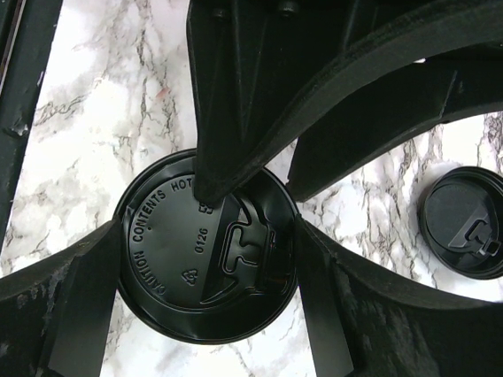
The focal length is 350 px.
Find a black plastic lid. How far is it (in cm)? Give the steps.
Pixel: (460, 213)
Opposite edges: (460, 167), (460, 273)
Size in the image = 273 - 167 = 106 px
Actual size: about 8.9 cm
Depth = focal length * actual size / size in the image = 350 * 8.9 / 106 = 29.4 cm
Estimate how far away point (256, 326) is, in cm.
14.9
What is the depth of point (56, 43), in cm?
27.1
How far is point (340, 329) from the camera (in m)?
0.091
